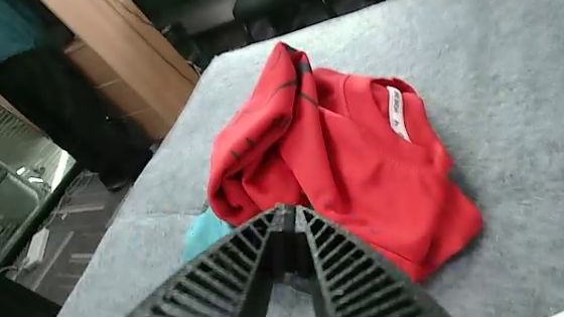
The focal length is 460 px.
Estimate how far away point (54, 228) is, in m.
2.221
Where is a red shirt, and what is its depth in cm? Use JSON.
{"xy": [343, 145], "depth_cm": 30.8}
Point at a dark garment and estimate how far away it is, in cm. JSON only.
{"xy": [41, 83], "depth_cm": 179.1}
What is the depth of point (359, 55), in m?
0.479
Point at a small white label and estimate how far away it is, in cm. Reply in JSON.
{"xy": [397, 118], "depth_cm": 32.9}
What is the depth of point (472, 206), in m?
0.285
